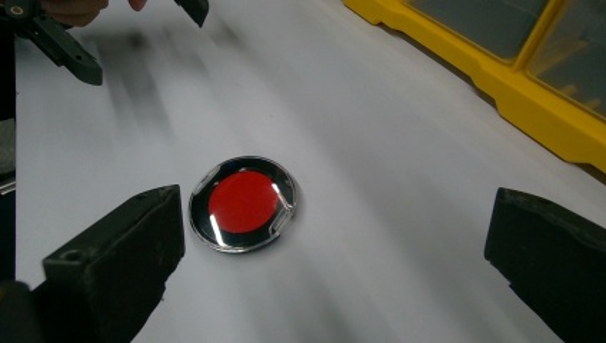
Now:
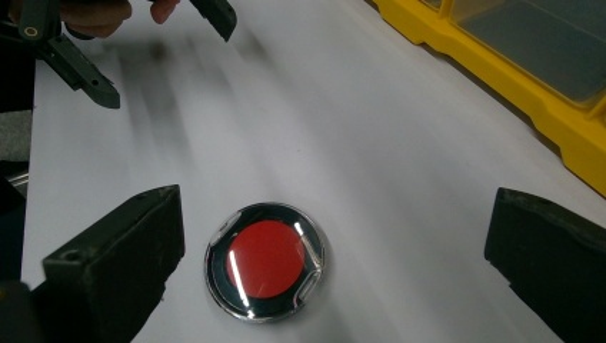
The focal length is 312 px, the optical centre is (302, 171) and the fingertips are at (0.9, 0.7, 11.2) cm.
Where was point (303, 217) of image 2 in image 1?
[277, 167]
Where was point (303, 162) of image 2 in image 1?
[276, 125]
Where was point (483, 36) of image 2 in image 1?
[429, 11]
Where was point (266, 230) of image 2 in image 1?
[243, 179]
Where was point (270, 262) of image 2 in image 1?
[247, 204]
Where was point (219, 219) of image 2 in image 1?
[200, 173]
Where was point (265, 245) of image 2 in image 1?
[242, 190]
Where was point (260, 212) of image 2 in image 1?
[238, 165]
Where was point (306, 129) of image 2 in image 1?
[277, 99]
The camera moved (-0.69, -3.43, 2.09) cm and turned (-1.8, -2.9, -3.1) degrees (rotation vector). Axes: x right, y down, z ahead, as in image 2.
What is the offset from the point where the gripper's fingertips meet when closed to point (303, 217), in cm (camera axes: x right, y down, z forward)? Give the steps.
Match in image 1: (277, 167)
Lens distortion: small
Corrected for the turn = (277, 167) rotated by (1.8, 2.9, 3.1) degrees = (293, 156)
Shift in y = 156 - 217 = -61 px
Pixels from centre = 156 - 171 = -15 px
Depth = (focal length * move down - pixels from centre * move ahead) / shift = (312 * (-3.43) - (-15) * 2.09) / (-61) = (-1070.16 - (-31.35)) / (-61) = -1038.81 / (-61) = 17.0 cm
Right of the camera = (x - centre x) * depth / focal length = (303 - 302) * 17.0 / 312 = 0.1 cm
Down from the camera = (y - centre y) * depth / focal length = (217 - 171) * 17.0 / 312 = 2.5 cm
From the fingertips = (right, down, depth) - fingertips = (0.1, 2.5, 17.0) - (0.9, 0.7, 11.2) = (-0.8, 1.8, 5.8) cm
If I closed now, would that point be between the fingertips? no
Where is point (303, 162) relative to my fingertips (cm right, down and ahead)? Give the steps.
Match in image 1: (276, 125)
Lens distortion: small
Corrected for the turn = (276, 125) rotated by (1.8, 2.9, 3.1) degrees = (295, 114)
Shift in y = 114 - 162 = -48 px
Pixels from centre = 114 - 171 = -57 px
Depth = (focal length * move down - pixels from centre * move ahead) / shift = (312 * (-3.43) - (-57) * 2.09) / (-48) = (-1070.16 - (-119.13)) / (-48) = -951.03 / (-48) = 19.8 cm
Right of the camera = (x - centre x) * depth / focal length = (303 - 302) * 19.8 / 312 = 0.1 cm
Down from the camera = (y - centre y) * depth / focal length = (162 - 171) * 19.8 / 312 = -0.6 cm
From the fingertips = (right, down, depth) - fingertips = (0.1, -0.6, 19.8) - (0.9, 0.7, 11.2) = (-0.8, -1.3, 8.6) cm
If I closed now, would that point be between the fingertips? no
